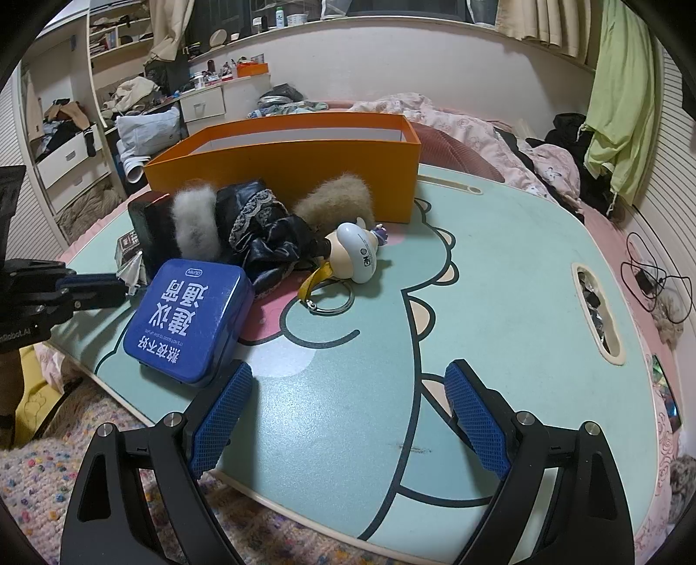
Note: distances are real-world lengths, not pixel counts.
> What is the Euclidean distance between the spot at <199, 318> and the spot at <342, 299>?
The distance is about 3.1 inches.
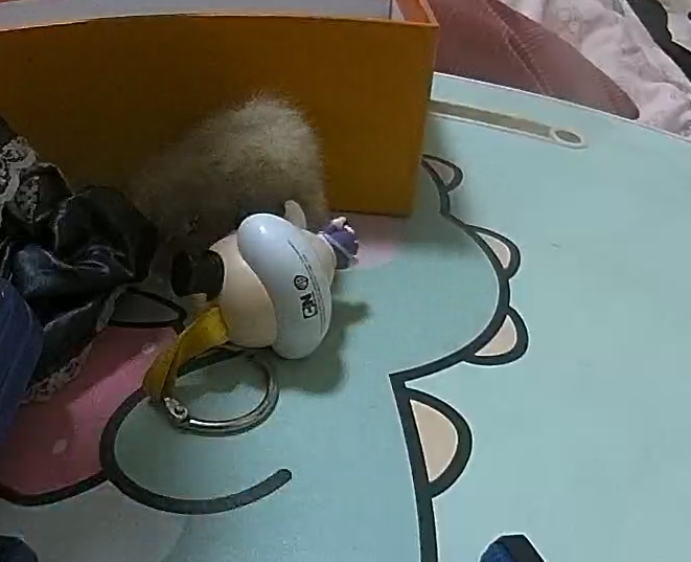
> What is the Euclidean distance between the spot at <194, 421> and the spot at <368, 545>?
The distance is about 1.9 inches.
